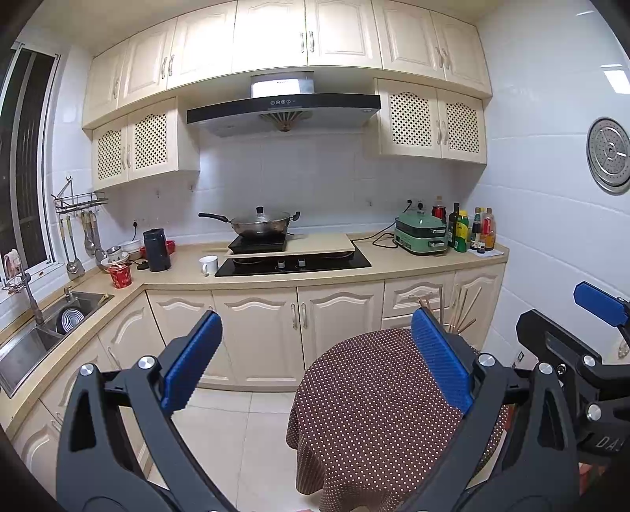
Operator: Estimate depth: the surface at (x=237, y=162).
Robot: The surface at (x=237, y=162) appears at a camera distance of 1430 mm.
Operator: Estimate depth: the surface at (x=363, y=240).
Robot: The surface at (x=363, y=240) appears at a camera distance of 1532 mm.
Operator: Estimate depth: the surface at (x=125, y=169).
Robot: The surface at (x=125, y=169) appears at a camera distance of 1078 mm.
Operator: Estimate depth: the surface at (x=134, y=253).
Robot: The surface at (x=134, y=253) appears at a camera distance of 1311 mm.
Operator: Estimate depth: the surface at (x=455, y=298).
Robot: The surface at (x=455, y=298) appears at a camera distance of 1135 mm.
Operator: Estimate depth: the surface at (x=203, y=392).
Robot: The surface at (x=203, y=392) appears at a camera distance of 1194 mm.
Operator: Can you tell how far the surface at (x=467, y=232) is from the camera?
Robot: In this image, the depth of the surface at (x=467, y=232) is roughly 1185 mm.
